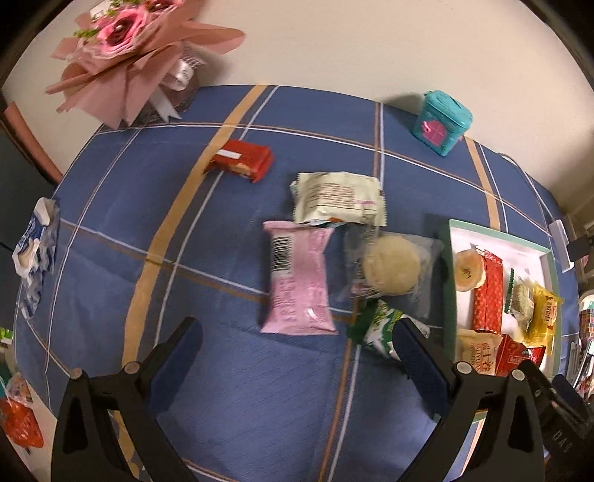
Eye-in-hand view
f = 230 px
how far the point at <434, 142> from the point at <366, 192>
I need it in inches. 8.5
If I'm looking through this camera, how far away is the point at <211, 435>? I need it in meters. 0.158
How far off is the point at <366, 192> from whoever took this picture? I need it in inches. 8.1
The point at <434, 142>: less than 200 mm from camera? No
